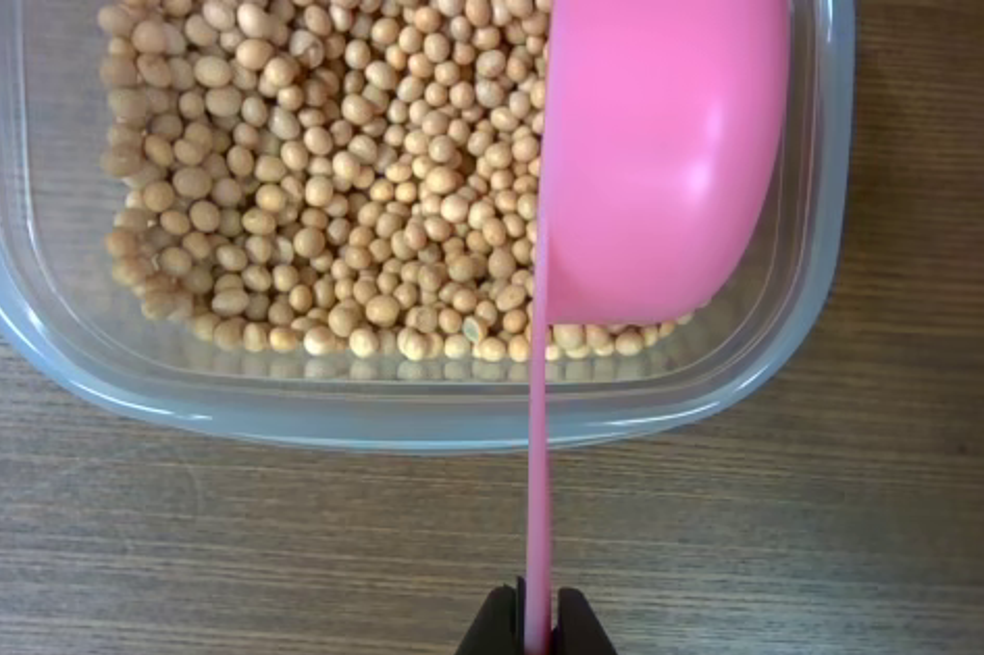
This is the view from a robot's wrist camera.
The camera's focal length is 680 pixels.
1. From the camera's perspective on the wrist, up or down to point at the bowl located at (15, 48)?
Up.
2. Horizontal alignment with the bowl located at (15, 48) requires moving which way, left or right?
Left.
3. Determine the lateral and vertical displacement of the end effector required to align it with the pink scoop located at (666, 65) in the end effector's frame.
18 mm right, 71 mm up.
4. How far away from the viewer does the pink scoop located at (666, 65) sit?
92 mm.
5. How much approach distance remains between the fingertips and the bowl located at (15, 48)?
56 mm.
